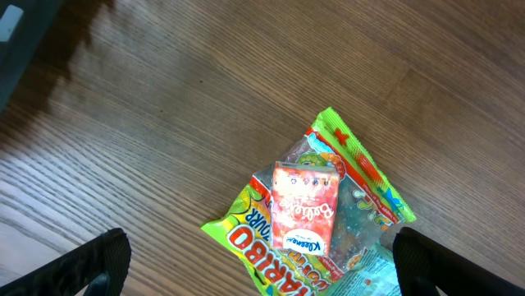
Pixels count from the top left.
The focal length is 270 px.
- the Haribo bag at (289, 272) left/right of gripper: right
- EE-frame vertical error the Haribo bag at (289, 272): down by 142 millimeters
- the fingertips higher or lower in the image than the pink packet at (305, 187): lower
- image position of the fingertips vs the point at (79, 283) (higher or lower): higher
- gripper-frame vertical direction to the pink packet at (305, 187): down
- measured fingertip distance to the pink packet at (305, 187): 118 millimeters
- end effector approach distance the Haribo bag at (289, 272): 102 millimeters
